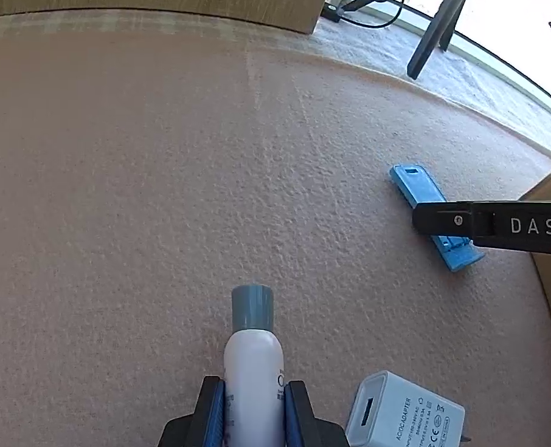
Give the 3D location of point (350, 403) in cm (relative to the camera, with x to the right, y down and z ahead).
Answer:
(3.3, 7.5, 14.3)

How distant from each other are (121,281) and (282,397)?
0.263 ft

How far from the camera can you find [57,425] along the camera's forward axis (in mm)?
101

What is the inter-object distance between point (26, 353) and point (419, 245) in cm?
20.7

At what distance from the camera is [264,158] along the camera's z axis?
204 mm

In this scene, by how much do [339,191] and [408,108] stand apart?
0.488ft

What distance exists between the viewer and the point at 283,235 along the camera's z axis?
17.9 cm

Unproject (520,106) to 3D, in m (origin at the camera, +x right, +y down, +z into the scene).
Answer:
(0.403, -0.213, 0.505)

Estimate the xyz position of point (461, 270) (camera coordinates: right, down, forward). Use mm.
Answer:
(117, 25, 213)

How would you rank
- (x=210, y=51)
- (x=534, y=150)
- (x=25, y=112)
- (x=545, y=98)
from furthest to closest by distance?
(x=545, y=98), (x=534, y=150), (x=210, y=51), (x=25, y=112)

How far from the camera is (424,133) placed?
28.8 cm

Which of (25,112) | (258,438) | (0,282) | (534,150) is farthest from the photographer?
(534,150)

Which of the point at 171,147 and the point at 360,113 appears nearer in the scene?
the point at 171,147

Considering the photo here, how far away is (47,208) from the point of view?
14.7cm

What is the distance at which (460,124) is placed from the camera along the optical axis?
0.330 meters

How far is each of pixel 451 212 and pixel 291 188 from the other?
8.7 centimetres

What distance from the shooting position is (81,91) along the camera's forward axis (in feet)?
0.639

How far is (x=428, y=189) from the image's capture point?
22.8cm

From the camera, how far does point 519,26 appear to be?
492 mm

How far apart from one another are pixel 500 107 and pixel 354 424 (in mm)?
488

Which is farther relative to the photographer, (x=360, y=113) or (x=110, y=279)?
(x=360, y=113)

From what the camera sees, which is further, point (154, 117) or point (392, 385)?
point (154, 117)

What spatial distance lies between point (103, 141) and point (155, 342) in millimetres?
109
